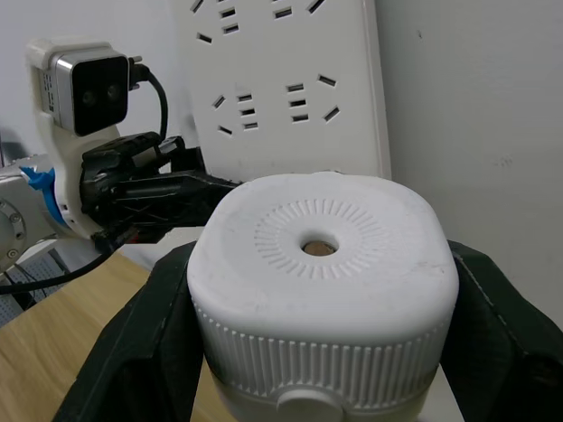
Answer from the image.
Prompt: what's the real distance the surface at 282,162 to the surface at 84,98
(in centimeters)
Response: about 10.8 cm

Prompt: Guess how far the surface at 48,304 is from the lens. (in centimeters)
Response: about 56.1 cm

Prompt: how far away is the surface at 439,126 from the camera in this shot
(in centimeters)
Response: about 16.6 cm

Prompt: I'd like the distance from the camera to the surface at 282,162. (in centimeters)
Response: about 16.1 cm

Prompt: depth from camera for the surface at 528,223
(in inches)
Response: about 6.4 in

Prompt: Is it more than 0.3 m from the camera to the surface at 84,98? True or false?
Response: false

